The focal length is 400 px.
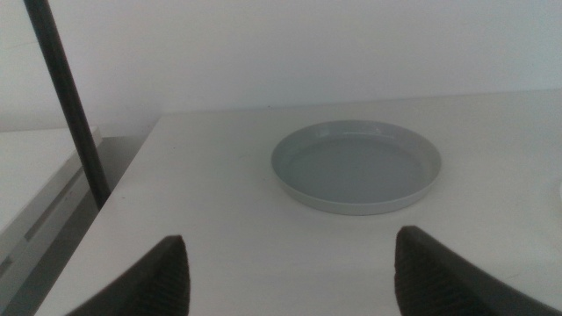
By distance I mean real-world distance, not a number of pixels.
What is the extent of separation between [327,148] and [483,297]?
1.395ft

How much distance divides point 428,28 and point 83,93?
0.53 metres

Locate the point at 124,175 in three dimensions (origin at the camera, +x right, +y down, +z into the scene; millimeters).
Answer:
(-195, 19, 483)

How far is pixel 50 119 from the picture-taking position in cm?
65.8

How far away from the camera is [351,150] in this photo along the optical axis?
0.49 metres

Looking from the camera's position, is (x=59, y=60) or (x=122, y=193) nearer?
(x=59, y=60)

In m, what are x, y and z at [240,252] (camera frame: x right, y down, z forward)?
(-0.040, 0.082, 0.350)

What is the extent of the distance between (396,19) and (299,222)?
34.9 cm

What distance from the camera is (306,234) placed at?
0.36 metres

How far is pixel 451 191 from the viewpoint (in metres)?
0.41

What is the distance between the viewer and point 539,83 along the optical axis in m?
0.61

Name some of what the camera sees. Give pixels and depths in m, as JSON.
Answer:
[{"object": "dark pole", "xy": [65, 96], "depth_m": 0.393}]

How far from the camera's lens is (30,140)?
58.3cm

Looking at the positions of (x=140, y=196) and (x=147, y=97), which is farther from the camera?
(x=147, y=97)

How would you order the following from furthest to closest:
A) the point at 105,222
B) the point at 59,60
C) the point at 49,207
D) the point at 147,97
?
the point at 147,97 > the point at 49,207 > the point at 105,222 > the point at 59,60

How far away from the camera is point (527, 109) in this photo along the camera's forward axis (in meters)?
0.56

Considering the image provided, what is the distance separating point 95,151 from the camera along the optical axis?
43.6cm

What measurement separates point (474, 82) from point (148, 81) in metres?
0.50
